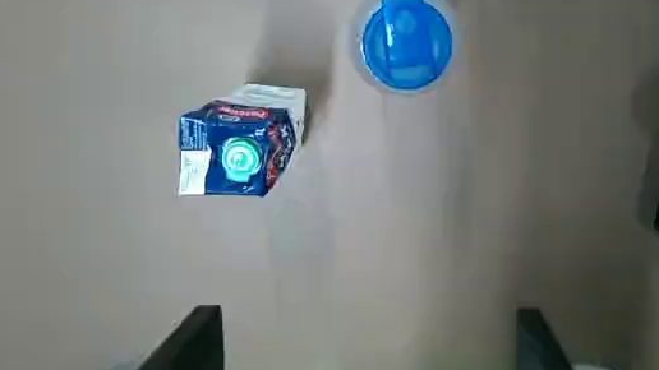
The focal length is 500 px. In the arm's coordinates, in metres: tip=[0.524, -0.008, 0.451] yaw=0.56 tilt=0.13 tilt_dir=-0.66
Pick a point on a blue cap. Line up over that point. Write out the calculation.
Blue cap: at (409, 35)
Where the gripper would land: (380, 102)
Error right in the image: about 0.022 m
Error up in the image: about 0.083 m
Image right, in the arm's axes = (cos(yaw), sin(yaw)) = (cos(0.56), sin(0.56)) = (0.847, 0.531)
Image up, in the arm's axes = (-sin(yaw), cos(yaw)) = (-0.531, 0.847)
Move = error right * image right + error up * image up = 0.022 * (0.847, 0.531) + 0.083 * (-0.531, 0.847) = (-0.025, 0.082) m
Target = tip + move = (0.524, -0.008) + (-0.025, 0.082) = (0.499, 0.074) m
Distance to move = sqrt((-0.025)^2 + 0.082^2) = 0.086 m
Already lined up (within 0.02 m)? 0.086 >= 0.02, so no
